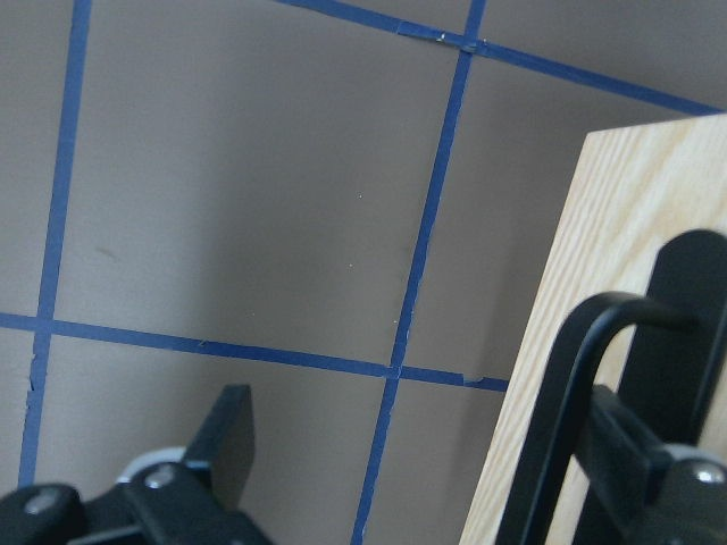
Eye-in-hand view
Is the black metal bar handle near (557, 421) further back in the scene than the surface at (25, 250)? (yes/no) No
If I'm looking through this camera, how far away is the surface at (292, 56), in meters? About 0.338 meters
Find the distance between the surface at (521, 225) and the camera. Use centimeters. About 38.4 centimeters
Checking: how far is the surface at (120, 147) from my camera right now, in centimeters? About 33.1 centimeters
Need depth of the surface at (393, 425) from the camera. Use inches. About 15.5 inches
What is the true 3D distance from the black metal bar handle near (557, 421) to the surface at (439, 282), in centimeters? About 25.2 centimeters
